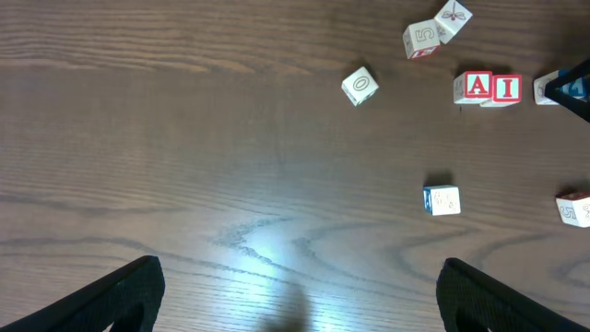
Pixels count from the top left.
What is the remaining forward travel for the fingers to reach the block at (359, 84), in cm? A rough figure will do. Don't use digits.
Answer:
twenty-eight centimetres
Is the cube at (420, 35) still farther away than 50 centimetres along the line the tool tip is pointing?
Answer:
no
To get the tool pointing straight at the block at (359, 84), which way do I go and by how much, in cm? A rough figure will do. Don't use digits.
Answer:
right: seven centimetres; up: one centimetre
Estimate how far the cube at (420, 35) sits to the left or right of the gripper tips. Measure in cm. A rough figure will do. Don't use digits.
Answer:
right: fourteen centimetres
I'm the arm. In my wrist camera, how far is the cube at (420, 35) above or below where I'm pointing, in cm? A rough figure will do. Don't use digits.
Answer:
up: six centimetres
